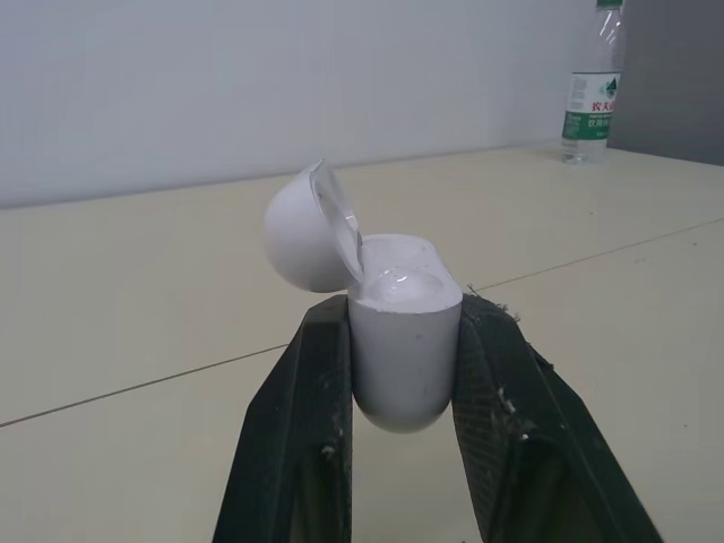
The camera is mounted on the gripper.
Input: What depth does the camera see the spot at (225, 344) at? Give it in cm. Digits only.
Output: 26.3
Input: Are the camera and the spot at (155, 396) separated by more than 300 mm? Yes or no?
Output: No
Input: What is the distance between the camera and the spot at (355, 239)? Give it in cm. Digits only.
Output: 8.5
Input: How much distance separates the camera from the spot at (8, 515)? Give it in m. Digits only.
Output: 0.165
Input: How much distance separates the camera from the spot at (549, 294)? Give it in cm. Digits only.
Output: 31.1
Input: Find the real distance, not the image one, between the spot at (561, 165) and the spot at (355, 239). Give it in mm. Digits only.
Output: 667
